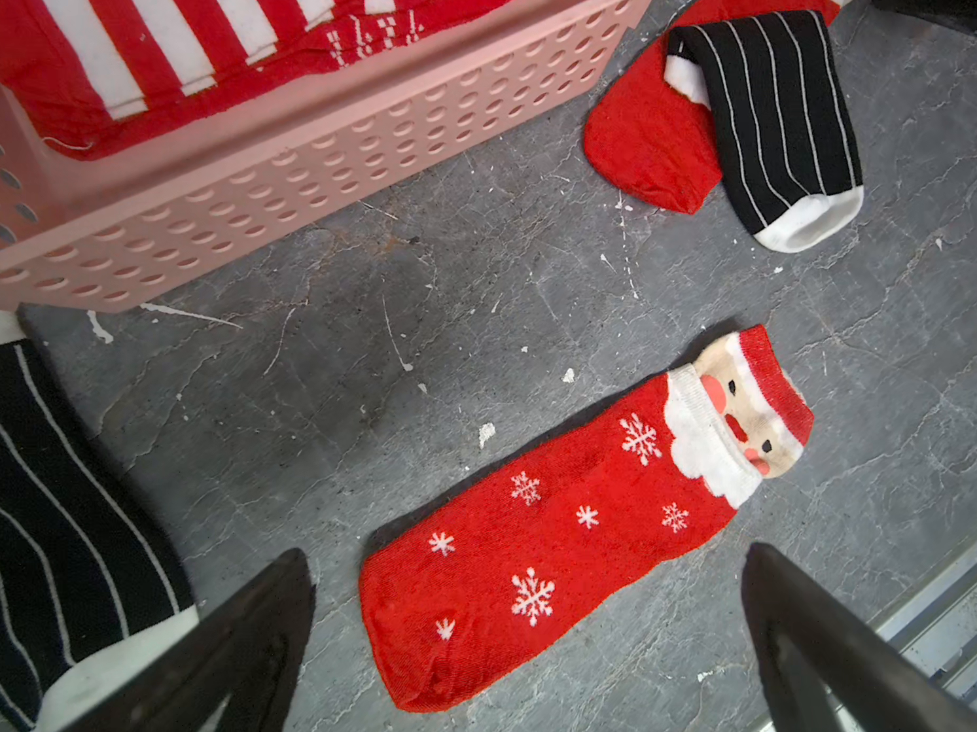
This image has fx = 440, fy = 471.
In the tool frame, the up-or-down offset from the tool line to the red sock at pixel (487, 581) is 11cm down.
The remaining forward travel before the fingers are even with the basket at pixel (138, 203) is 7cm.
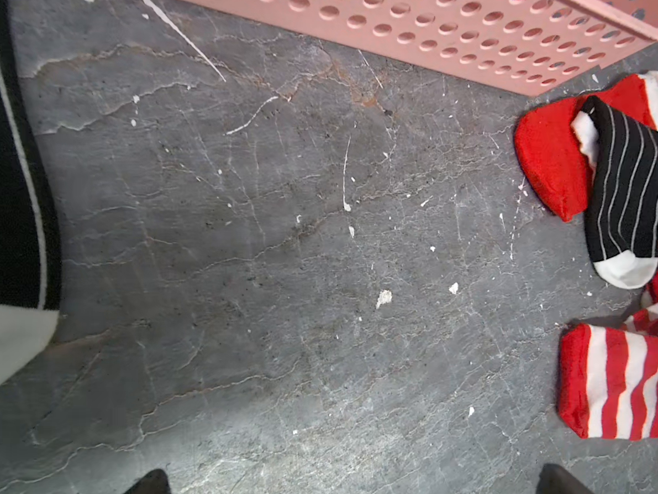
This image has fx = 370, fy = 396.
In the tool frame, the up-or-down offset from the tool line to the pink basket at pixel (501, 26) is 11cm up.
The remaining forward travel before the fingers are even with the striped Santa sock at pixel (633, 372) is 16cm.
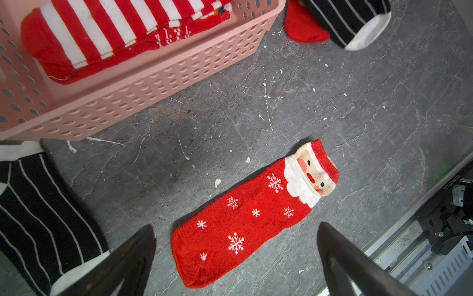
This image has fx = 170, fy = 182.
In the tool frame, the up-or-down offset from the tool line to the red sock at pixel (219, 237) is 11cm down.
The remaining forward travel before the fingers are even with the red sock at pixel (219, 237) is 7cm.
